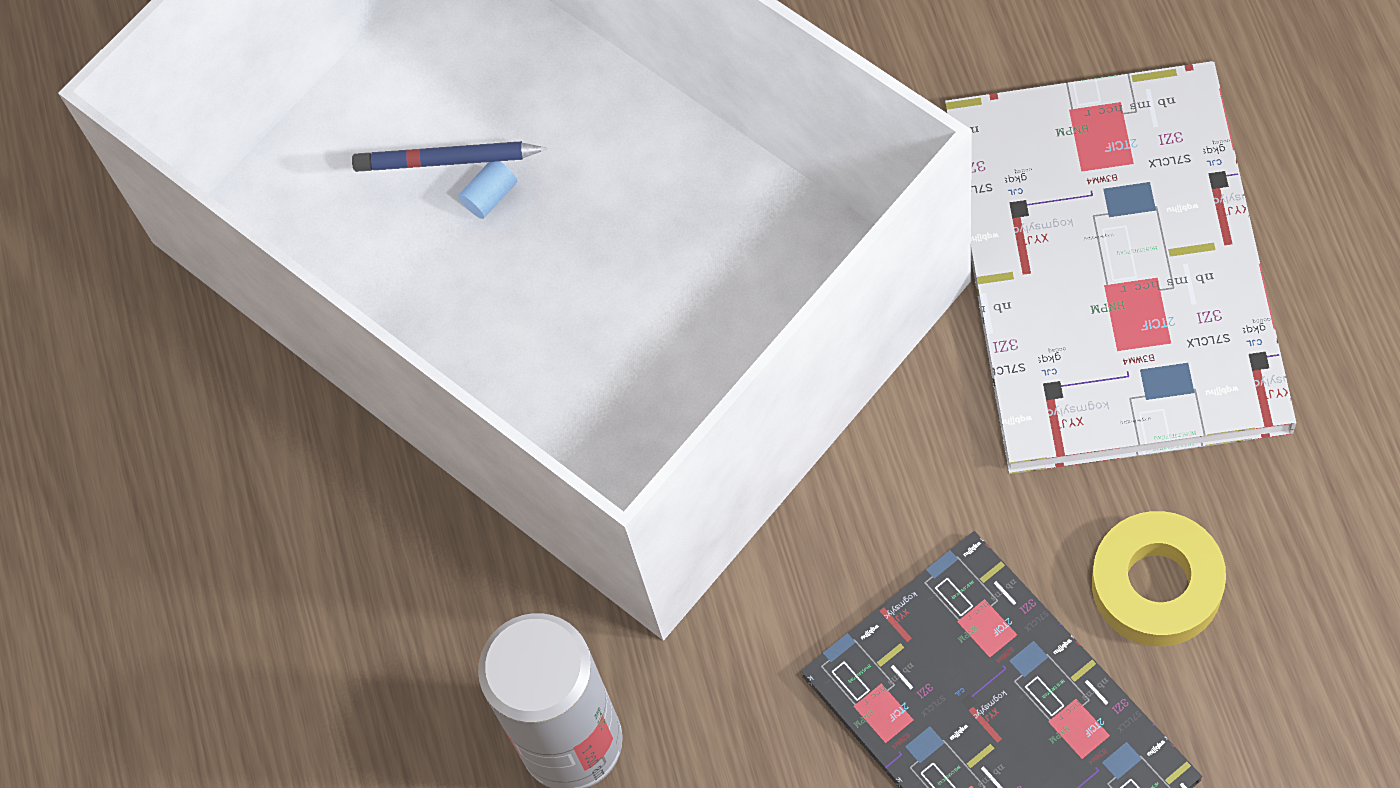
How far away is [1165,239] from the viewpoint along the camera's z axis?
1.404m

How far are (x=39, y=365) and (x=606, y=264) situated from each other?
321 millimetres

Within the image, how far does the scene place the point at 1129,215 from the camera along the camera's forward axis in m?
1.411

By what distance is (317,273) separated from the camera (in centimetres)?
145.7

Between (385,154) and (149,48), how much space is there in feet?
0.502

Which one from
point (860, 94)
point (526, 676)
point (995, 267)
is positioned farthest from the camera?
point (995, 267)

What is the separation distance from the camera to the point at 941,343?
1409mm

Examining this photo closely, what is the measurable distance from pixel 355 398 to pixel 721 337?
0.662ft

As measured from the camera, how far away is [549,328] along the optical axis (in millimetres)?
1431

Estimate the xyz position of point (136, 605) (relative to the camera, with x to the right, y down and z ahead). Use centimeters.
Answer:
(-30.0, 11.3, 139.2)

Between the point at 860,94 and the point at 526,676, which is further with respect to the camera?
the point at 860,94

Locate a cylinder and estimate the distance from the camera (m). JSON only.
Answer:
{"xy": [487, 188], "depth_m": 1.448}

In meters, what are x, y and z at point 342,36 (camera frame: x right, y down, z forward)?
(-0.205, -0.205, 1.499)

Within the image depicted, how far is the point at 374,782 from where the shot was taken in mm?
1341

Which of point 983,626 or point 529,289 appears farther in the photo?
point 529,289

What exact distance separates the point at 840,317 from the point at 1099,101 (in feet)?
0.841

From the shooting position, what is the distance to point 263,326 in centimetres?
144.3

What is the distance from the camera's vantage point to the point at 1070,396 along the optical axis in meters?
1.373
